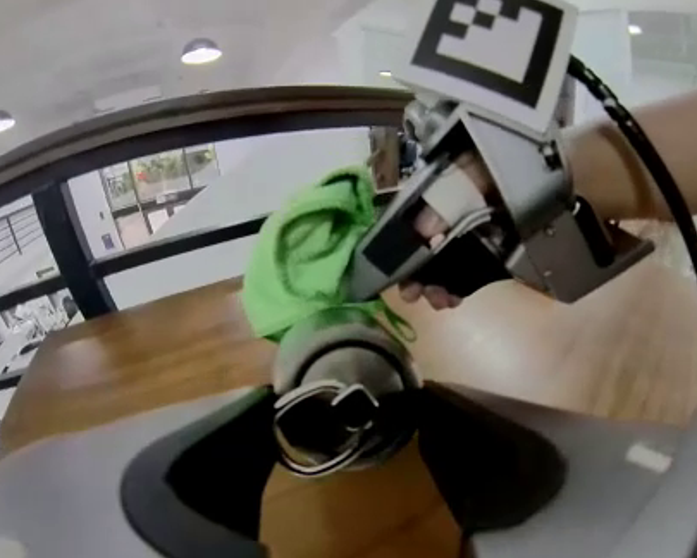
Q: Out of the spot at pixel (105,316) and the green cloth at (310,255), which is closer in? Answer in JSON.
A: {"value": "green cloth at (310,255)"}
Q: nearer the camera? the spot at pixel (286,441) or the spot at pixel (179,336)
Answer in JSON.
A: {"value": "spot at pixel (286,441)"}
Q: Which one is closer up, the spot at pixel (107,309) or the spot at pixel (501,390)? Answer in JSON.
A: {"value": "spot at pixel (501,390)"}
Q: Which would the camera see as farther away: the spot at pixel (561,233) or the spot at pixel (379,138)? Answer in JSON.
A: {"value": "spot at pixel (379,138)"}
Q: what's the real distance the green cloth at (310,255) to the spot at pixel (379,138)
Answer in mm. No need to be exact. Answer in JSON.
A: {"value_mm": 2290}
